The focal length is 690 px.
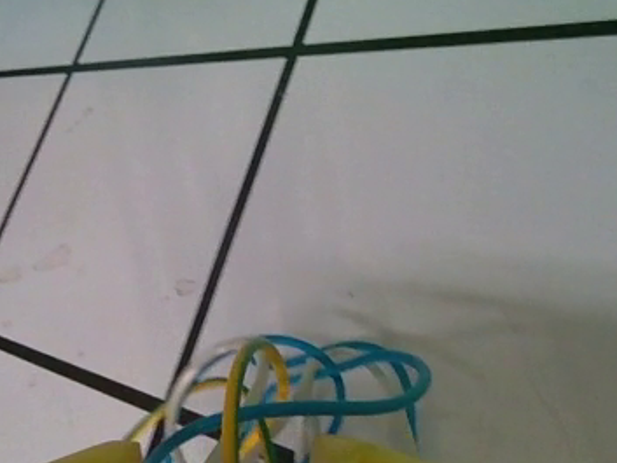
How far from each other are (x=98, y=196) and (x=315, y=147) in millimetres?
75

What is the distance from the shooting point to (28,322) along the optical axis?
20.0 centimetres

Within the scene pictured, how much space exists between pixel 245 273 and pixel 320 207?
24 millimetres

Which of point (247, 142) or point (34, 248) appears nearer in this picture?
point (247, 142)

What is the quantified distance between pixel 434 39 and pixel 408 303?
65 mm

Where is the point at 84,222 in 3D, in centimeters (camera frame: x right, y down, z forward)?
(-6.9, -0.3, 20.5)

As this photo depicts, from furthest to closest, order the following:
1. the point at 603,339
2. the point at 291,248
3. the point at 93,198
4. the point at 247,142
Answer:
the point at 93,198 → the point at 247,142 → the point at 291,248 → the point at 603,339

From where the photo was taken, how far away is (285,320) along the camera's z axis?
0.156 metres

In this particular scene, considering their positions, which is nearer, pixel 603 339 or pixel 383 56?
pixel 603 339

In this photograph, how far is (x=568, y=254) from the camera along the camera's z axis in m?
0.132

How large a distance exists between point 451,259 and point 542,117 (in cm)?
3.4

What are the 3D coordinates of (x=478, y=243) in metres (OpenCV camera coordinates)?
(0.033, 0.002, 0.142)

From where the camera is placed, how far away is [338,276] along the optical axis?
154mm

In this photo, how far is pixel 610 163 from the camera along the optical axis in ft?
0.444

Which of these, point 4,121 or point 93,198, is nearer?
point 93,198

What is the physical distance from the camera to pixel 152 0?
23.3 cm

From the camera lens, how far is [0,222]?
228 mm

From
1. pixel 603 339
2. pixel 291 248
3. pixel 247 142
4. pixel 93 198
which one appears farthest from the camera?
pixel 93 198

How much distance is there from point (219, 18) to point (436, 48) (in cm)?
7.7

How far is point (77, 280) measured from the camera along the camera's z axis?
19.7 cm

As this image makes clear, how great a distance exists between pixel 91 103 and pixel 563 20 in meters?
0.148

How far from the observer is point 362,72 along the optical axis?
6.83 inches

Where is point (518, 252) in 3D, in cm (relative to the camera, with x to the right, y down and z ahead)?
(3.9, 0.4, 13.7)
